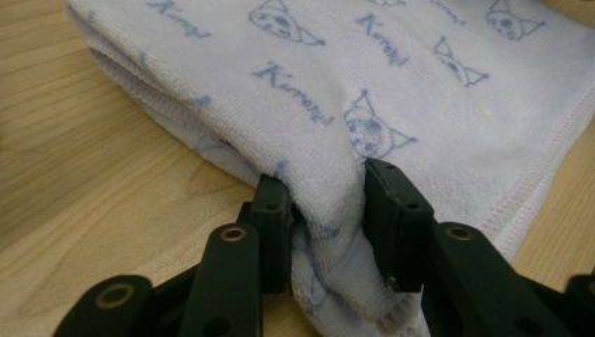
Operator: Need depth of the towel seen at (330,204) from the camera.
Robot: 8.4 cm
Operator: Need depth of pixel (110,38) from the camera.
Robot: 8.9 cm
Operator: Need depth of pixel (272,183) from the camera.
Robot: 8.2 cm
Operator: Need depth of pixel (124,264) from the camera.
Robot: 9.7 cm
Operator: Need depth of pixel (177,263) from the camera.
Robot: 10.0 cm
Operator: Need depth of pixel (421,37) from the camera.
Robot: 13.6 cm
